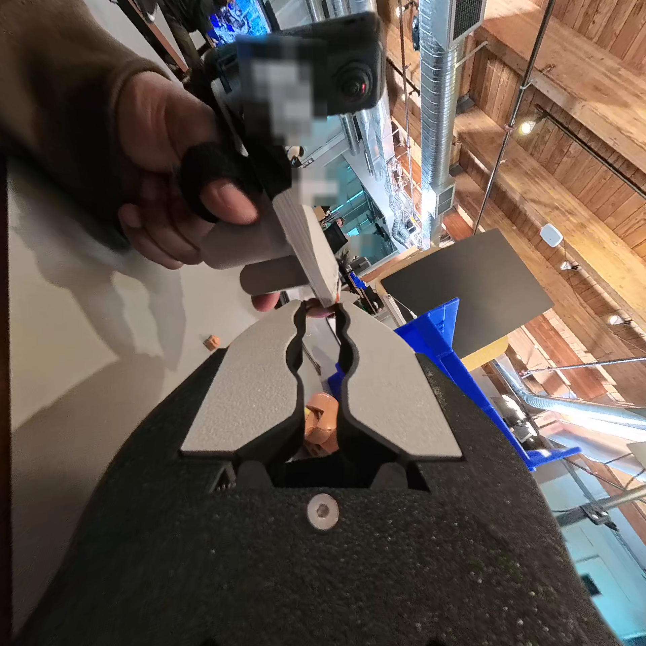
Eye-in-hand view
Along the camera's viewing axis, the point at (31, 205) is 5.6 inches out.
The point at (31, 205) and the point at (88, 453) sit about 5.2 inches from each other.
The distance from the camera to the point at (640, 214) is 100.3 inches.
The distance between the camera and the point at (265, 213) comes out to 5.2 inches.
